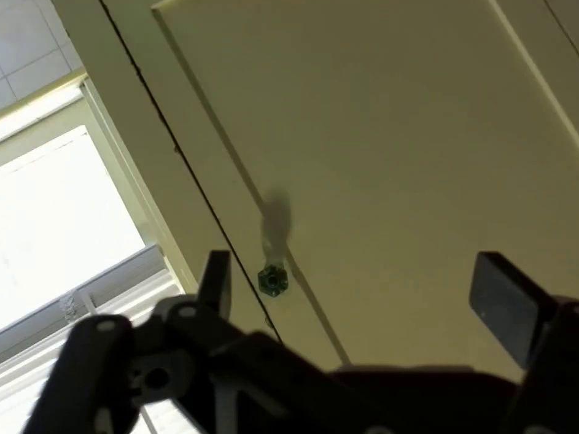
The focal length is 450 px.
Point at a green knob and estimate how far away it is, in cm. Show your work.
Position in the image: (274, 278)
Opposite edges: (273, 265), (273, 296)
Size in the image = 296 - 265 = 31 px
Physical size ≈ 2.9 cm
Distance from the camera = focal length * physical size / size in the image = 450 * 2.9 / 31 = 42.1 cm
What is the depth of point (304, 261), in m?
0.448
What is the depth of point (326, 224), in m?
0.455
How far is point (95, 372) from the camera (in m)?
0.092
